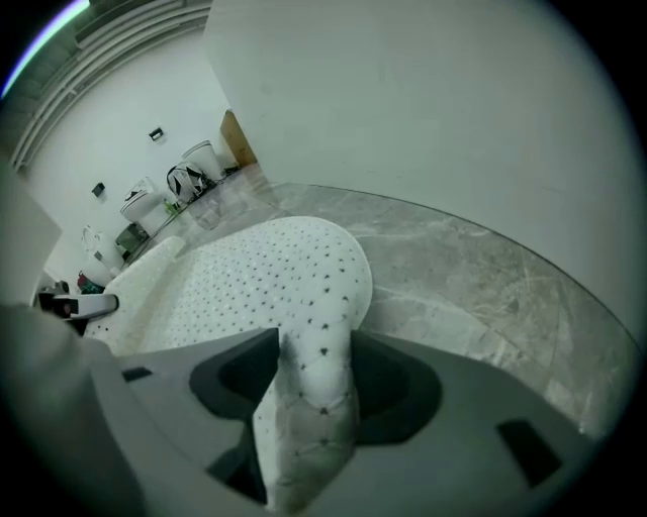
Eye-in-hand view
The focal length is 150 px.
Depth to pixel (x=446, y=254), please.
Approximately 12.3 cm
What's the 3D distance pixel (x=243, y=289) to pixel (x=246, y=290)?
Approximately 0.5 cm
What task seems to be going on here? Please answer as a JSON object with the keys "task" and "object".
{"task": "handling or arranging a piece of fabric, possibly folding or spreading it", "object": "pale patterned fabric"}
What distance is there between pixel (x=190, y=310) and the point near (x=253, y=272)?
Approximately 11.1 cm
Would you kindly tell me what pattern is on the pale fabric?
It is scattered with small dark marks that look like little stars.
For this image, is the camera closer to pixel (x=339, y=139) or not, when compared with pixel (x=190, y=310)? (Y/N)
N
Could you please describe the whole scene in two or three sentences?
A gripper with dark fingertips is in the foreground, with part of a pale, patterned fabric between its fingers and the rest spread out beyond it. The fabric lies over a grey, marble-like surface in a room with plain pale walls. Several bags or containers and other items are gathered by the wall on the left, and a bright light strip shows in the upper left corner.
